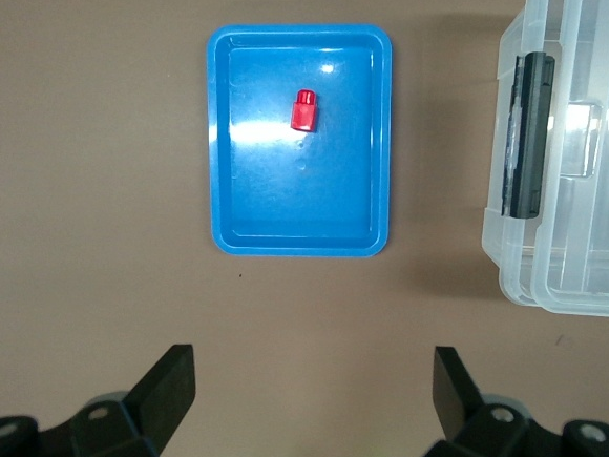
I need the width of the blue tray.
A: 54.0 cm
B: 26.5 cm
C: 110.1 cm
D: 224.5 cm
B
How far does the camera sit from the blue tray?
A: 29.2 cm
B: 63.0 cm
B
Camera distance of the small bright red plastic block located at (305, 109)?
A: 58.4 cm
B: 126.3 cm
A
